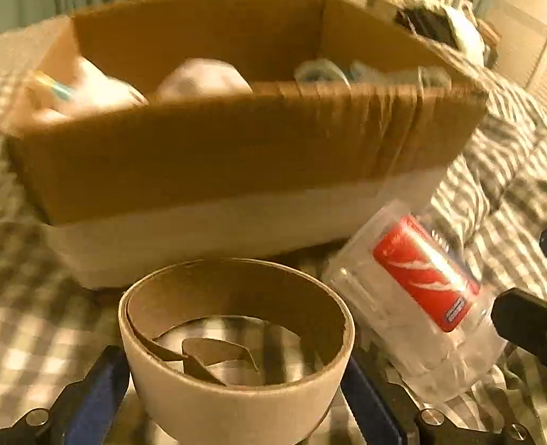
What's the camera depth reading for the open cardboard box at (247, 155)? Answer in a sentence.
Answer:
It's roughly 4.3 inches from the lens.
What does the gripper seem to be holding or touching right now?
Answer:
Its fingers are on either side of a round cardboard ring and seem to be gripping it.
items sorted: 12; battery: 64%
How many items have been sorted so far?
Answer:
12 items
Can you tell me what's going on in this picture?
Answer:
An open cardboard box with some items inside sits on rumpled checkered fabric, with a cardboard ring and a clear plastic container with a red label in front of it.
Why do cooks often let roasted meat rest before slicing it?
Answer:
Resting helps the meat hold on to its juices when it is cut.
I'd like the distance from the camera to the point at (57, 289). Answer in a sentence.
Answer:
It's about 5.2 inches away.
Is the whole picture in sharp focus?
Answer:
No, it's somewhat soft and blurry
